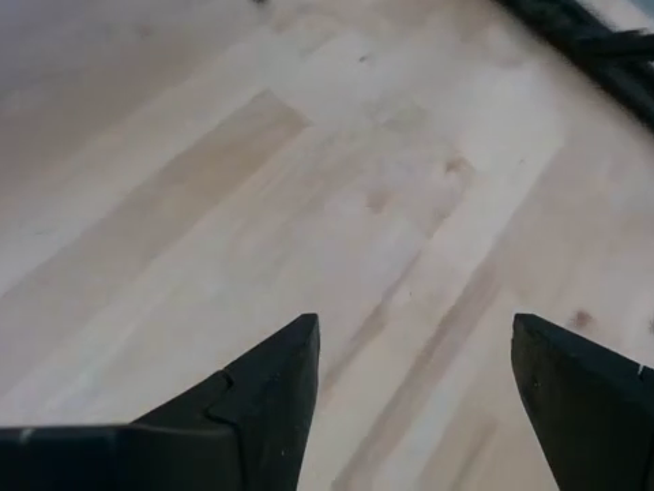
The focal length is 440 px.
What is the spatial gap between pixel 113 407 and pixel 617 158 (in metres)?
0.50

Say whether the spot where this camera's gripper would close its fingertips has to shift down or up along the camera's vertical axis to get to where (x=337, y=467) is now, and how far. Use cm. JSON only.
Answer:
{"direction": "down", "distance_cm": 12.6}

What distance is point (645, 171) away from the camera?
0.44 meters

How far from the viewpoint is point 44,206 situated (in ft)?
1.03

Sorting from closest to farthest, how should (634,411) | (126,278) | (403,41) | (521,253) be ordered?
(634,411)
(126,278)
(521,253)
(403,41)

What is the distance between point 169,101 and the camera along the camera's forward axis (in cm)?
35.9

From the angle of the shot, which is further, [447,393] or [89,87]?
[89,87]

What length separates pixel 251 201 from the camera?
0.34 meters

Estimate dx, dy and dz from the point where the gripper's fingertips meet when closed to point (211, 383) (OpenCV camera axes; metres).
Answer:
(-0.040, 0.002, -0.035)

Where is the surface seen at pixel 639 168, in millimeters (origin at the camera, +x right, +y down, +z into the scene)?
(334, -83, 438)

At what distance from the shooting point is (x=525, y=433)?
31.9 cm

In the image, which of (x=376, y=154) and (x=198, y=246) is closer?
(x=198, y=246)

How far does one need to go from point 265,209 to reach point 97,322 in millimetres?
134

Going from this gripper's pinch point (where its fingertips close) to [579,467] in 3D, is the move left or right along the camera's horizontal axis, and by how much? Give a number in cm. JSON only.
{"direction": "right", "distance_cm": 2.3}

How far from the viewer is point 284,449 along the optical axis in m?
0.08

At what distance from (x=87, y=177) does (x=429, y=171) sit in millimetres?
264

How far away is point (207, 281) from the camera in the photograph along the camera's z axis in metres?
0.32

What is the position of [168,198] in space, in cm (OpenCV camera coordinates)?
(-11.4, -3.4, 33.2)

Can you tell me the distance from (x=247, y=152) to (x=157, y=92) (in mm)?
84

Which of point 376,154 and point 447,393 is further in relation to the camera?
point 376,154

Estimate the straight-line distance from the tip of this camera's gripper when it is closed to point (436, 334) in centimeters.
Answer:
23.9

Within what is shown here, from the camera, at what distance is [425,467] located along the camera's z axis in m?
0.30

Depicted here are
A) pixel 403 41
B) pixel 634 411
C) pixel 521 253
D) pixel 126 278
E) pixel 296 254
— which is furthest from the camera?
pixel 403 41

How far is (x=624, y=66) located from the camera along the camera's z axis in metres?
0.46

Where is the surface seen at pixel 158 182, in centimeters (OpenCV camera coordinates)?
(-12.1, -4.6, 33.5)

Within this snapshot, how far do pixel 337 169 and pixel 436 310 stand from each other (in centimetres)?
14.0

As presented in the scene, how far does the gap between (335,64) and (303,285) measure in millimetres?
210
